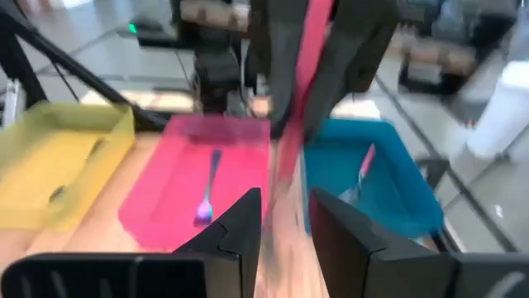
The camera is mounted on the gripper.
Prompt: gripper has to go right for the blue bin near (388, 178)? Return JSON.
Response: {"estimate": true}

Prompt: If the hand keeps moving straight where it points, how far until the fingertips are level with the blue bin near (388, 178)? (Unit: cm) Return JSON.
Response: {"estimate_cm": 34.8}

